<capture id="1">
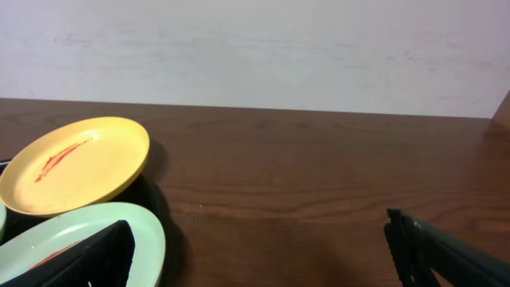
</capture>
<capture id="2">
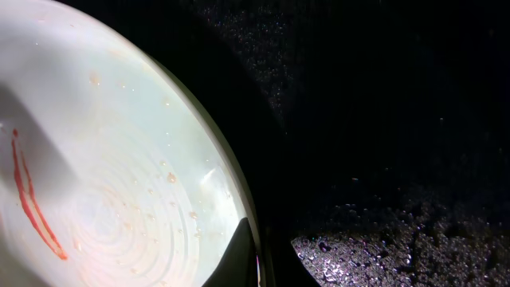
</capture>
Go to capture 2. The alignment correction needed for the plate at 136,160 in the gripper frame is 5.0 centimeters to the left and 1.8 centimeters up.
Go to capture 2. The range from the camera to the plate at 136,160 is 11.1 centimeters.
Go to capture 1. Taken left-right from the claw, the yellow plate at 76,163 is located 25.2 centimeters to the left.
